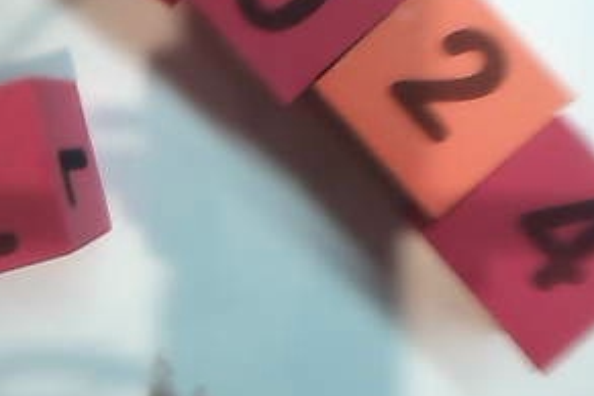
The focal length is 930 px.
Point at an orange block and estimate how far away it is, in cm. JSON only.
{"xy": [443, 90], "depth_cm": 25.2}
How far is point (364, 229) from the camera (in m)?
0.302
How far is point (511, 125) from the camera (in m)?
0.251
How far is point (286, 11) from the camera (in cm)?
25.4
